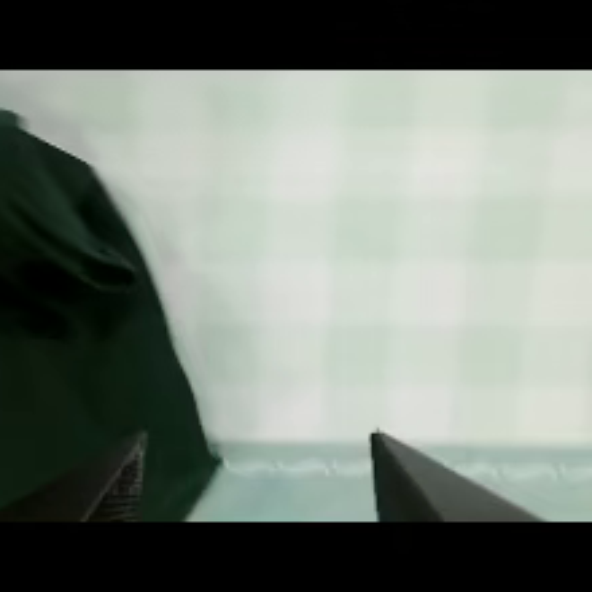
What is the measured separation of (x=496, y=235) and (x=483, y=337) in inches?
2.45

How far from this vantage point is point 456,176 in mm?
374

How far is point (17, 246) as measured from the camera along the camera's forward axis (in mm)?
359

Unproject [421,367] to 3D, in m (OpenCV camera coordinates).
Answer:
(0.078, 0.045, 0.391)

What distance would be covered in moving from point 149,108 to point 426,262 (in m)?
0.189

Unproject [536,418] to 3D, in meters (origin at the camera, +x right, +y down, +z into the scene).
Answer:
(0.150, 0.077, 0.395)

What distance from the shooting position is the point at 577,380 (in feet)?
1.281

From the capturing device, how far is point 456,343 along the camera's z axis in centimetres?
38.8

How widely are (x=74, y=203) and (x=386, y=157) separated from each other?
18.8cm

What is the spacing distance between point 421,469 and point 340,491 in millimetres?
256

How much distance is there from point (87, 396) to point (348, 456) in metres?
0.171

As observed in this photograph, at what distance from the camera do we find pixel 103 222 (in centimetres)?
37.4

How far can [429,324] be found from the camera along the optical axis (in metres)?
0.386

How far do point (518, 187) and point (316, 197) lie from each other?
0.117 meters

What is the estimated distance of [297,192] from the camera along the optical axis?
14.84 inches

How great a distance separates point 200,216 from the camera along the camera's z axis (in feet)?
1.234

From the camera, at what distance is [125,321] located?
1.229 ft

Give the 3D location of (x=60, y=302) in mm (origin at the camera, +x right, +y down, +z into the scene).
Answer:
(-143, 4, 367)
